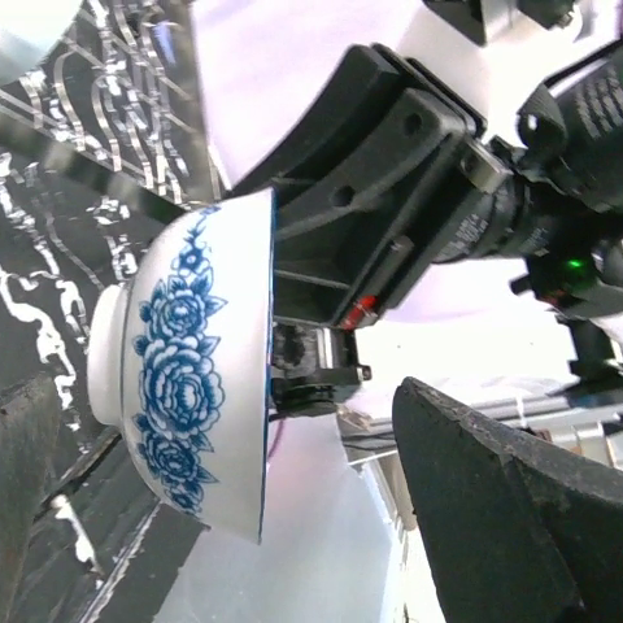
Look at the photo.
Left of the end effector or right of it, where's the white bowl at (179, 330)?

Left

Determine the axial distance between the fingertips and the white bowl at (179, 330). In centimetres, please. No need to be exact.

Roughly 1 cm

